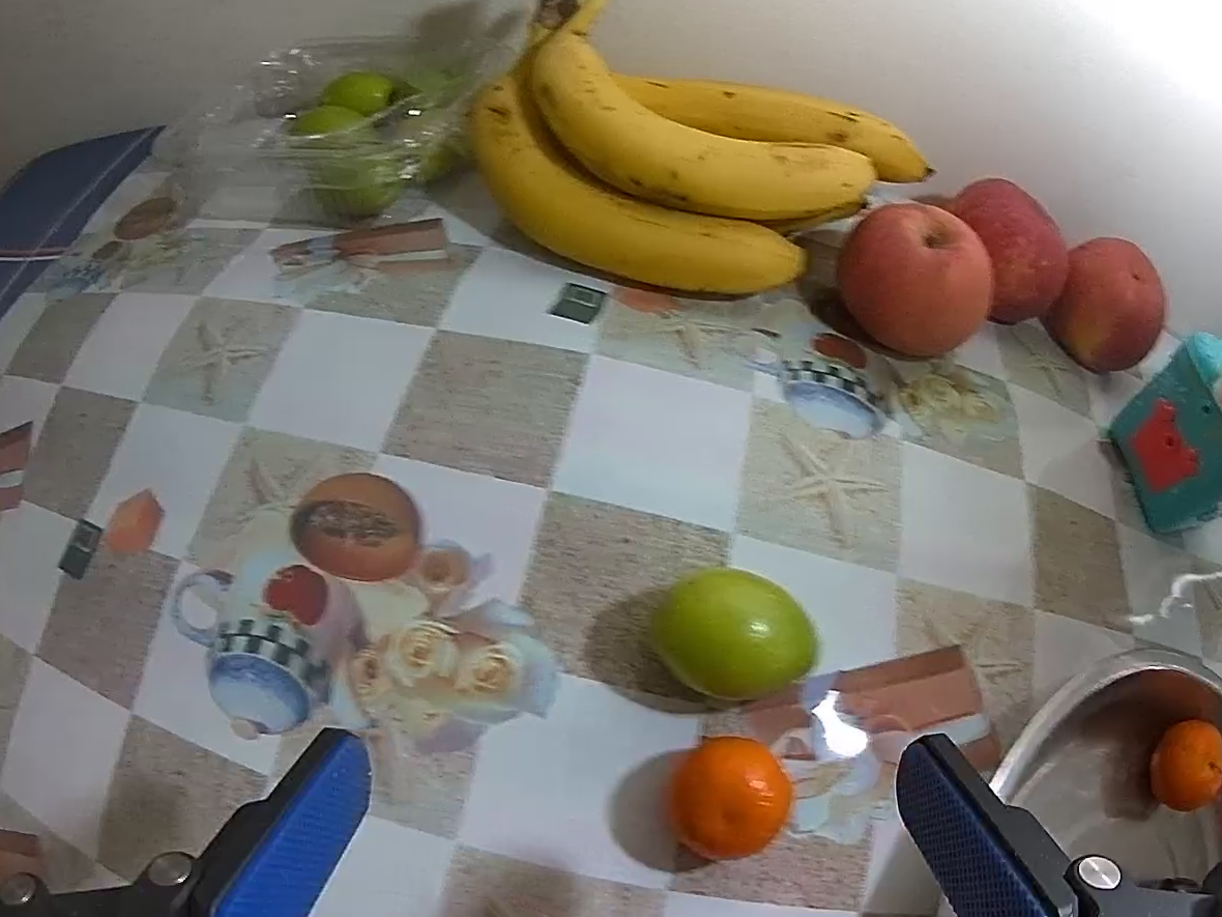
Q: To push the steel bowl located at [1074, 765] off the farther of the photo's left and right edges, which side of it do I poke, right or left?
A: Right.
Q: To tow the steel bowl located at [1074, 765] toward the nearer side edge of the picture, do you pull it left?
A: No.
